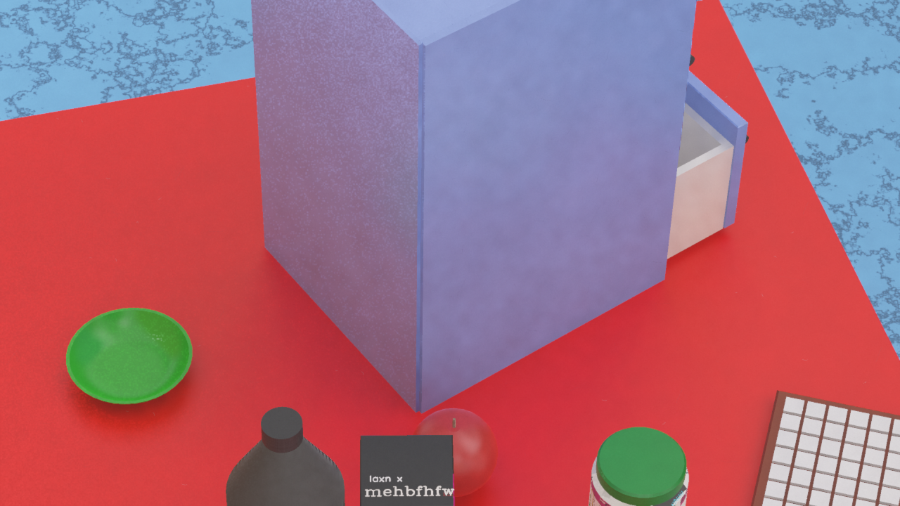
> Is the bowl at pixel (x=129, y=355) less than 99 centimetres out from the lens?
nope
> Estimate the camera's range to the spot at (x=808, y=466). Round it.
222 centimetres
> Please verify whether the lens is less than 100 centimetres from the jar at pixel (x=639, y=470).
nope
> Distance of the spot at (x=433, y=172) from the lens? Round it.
206 centimetres
